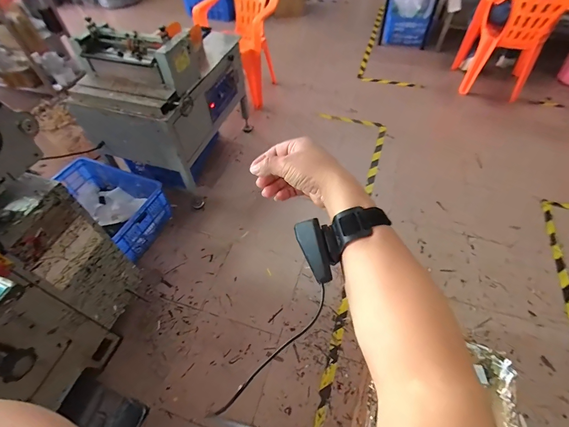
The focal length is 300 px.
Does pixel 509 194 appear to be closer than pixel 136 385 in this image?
No

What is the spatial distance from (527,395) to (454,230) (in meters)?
0.748

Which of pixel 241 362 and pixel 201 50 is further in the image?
pixel 201 50

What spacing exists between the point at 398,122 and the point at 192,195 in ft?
4.803

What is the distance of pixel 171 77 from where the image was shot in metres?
1.269

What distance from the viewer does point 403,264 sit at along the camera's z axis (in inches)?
10.95

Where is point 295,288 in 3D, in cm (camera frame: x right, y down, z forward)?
(5.1, 35.5, 141.9)

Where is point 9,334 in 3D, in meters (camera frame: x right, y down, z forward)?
(-0.805, 0.355, 0.882)

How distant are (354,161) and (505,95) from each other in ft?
4.450

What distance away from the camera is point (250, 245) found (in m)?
1.565

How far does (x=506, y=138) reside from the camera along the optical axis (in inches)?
78.90

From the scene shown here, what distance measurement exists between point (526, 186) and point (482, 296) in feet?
2.687

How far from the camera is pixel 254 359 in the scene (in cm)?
128.1

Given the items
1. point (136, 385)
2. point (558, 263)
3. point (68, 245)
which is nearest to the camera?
point (68, 245)

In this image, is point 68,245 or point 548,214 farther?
point 548,214

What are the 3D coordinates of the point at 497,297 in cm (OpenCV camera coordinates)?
(97.7, 38.3, 138.1)

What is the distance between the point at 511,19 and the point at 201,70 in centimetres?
190.6

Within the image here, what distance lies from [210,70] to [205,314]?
118.0 centimetres

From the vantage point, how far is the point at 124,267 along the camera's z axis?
4.061 ft

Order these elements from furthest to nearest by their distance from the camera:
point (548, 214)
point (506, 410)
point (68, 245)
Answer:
1. point (548, 214)
2. point (68, 245)
3. point (506, 410)

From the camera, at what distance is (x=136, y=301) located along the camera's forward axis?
1365 mm

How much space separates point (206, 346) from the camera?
4.224 feet

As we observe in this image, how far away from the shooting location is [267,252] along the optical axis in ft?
5.015
